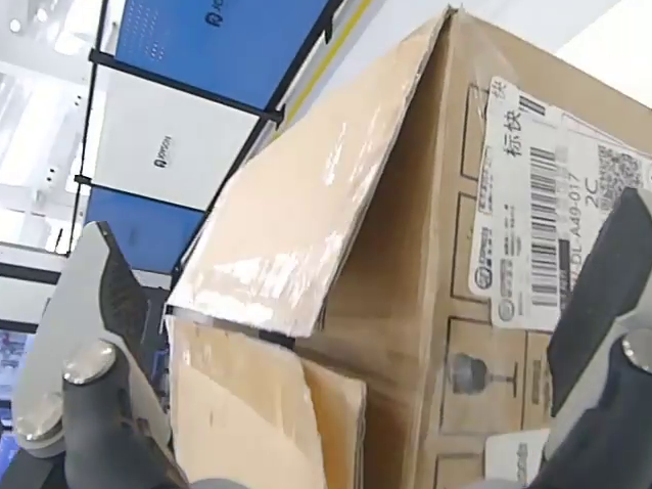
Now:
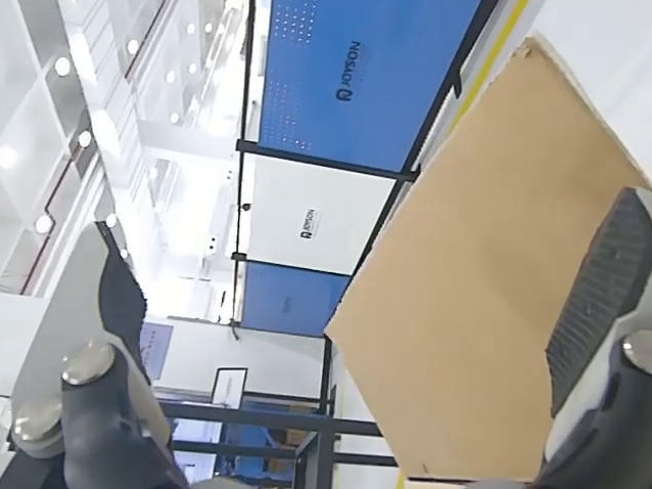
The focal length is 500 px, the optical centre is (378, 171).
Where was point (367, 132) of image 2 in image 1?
[234, 63]
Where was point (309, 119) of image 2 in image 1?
[171, 39]
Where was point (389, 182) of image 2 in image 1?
[252, 118]
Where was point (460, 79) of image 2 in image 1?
[332, 25]
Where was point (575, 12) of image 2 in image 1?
out of view
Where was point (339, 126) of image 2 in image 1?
[204, 52]
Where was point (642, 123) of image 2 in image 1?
hidden
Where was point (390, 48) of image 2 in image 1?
out of view
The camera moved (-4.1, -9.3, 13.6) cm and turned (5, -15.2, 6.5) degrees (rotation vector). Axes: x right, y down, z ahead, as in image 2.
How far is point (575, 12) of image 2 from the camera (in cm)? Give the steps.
In image 1: out of view, so can't triangulate
Depth ≈ 168.0 cm
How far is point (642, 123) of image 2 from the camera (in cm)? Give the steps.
In image 1: hidden, so can't triangulate
Depth ≈ 127.5 cm
